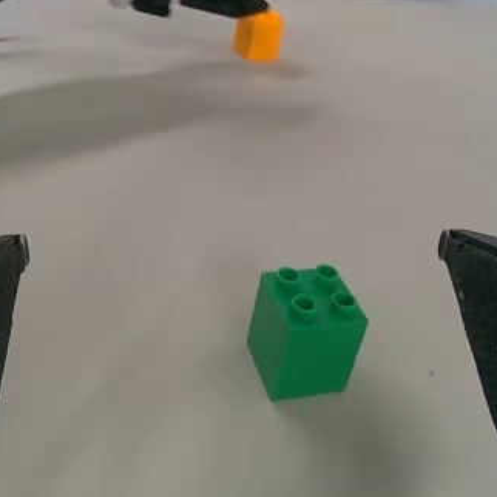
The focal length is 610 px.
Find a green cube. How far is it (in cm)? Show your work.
Position in the image: (307, 331)
Edges: (302, 269), (312, 395)
Span in pixels = √((312 − 302)² + (395 − 269)²) = 126 px
Real span ≈ 4.8 cm
Depth = focal length × real span ÷ span in pixels = 610 × 4.8 ÷ 126 = 23.2 cm
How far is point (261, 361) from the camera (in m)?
0.236
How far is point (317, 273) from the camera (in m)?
0.228
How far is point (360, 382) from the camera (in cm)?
24.0
